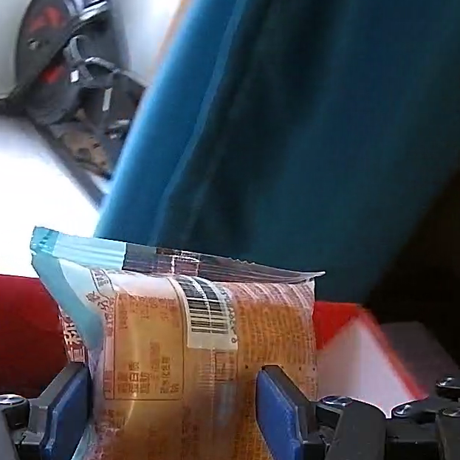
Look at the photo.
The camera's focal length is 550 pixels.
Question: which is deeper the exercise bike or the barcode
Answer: exercise bike

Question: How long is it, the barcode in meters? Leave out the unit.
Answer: 0.022

